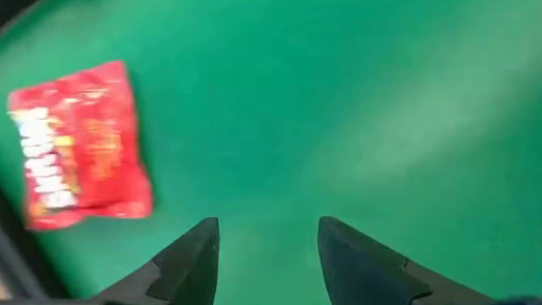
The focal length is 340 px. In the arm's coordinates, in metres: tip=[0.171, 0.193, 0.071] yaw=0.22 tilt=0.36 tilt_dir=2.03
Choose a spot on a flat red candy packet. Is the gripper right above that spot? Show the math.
Flat red candy packet: at (79, 143)
Going straight down, the gripper lands at: (273, 210)
Error right in the image ~ -0.100 m
Error up in the image ~ 0.036 m
Image right, in the arm's axes = (cos(yaw), sin(yaw)) = (cos(0.22), sin(0.22)) = (0.976, 0.218)
Image up, in the arm's axes = (-sin(yaw), cos(yaw)) = (-0.218, 0.976)
Move = error right * image right + error up * image up = -0.100 * (0.976, 0.218) + 0.036 * (-0.218, 0.976) = (-0.105, 0.013) m
Target = tip + move = (0.171, 0.193) + (-0.105, 0.013) = (0.066, 0.206) m
Length of the move = sqrt((-0.105)**2 + 0.013**2) = 0.106 m
Lined up (within 0.02 m)? 0.106 >= 0.02, so no
